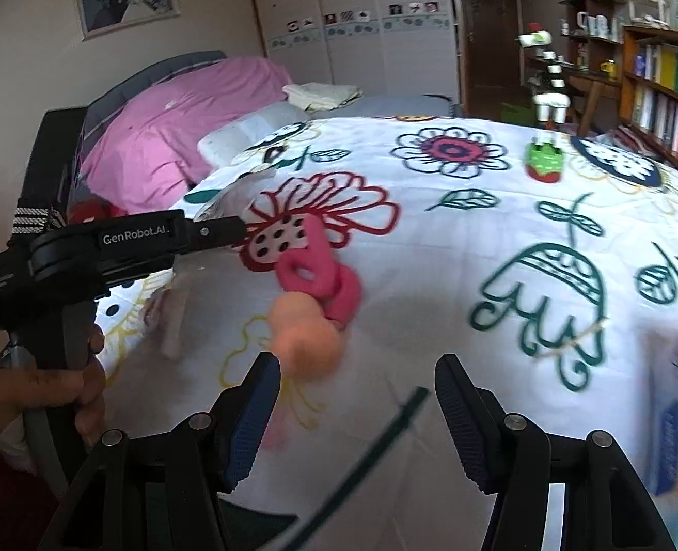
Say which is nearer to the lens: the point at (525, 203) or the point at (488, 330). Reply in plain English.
The point at (488, 330) is the nearer one.
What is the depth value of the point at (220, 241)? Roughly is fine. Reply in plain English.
19 cm.
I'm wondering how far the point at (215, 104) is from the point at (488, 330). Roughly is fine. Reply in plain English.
Somewhere around 177 cm.
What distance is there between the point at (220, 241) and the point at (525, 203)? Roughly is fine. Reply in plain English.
About 26 cm, straight-line.
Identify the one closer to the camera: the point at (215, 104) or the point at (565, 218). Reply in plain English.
The point at (565, 218) sits closer.
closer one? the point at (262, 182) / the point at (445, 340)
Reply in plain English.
The point at (445, 340), it seems.
